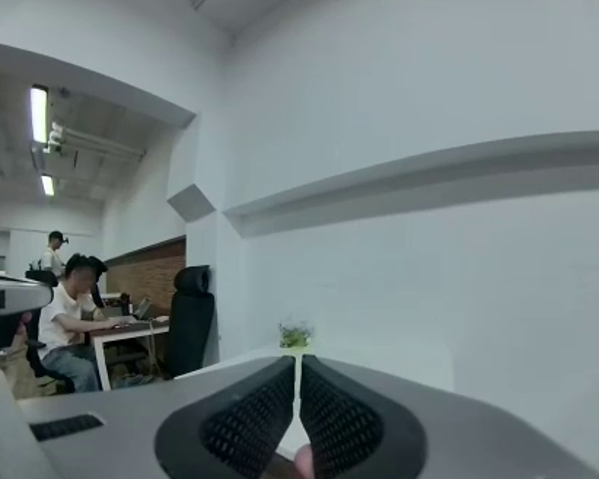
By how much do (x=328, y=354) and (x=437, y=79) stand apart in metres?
1.166

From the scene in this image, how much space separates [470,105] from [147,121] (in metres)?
3.453

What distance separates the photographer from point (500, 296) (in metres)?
0.580

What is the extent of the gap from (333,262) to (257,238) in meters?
0.518

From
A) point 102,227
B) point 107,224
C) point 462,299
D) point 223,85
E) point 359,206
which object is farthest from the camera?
point 102,227

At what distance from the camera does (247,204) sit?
3.786 feet

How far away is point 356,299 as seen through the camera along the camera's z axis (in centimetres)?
89.7

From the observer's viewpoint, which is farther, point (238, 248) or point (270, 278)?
point (238, 248)

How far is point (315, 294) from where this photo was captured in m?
1.014

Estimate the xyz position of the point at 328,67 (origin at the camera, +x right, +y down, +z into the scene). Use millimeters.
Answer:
(136, -830, 904)

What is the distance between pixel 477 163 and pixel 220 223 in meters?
1.278

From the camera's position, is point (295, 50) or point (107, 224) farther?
point (107, 224)

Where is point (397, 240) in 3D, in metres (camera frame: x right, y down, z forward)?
(0.387, 0.004, 0.824)

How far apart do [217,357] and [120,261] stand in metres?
3.652

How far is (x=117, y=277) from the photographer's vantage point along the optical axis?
3483 millimetres

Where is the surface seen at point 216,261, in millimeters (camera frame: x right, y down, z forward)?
(-470, 121, 1193)

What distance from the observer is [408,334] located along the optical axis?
0.752m

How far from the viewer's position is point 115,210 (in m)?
3.529

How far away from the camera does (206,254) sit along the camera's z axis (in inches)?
49.69

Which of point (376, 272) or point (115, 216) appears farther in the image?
point (115, 216)

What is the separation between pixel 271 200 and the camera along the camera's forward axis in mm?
1097

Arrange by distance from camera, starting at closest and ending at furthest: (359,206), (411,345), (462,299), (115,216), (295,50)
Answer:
(462,299) < (411,345) < (359,206) < (295,50) < (115,216)

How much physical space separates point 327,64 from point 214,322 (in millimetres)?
1474
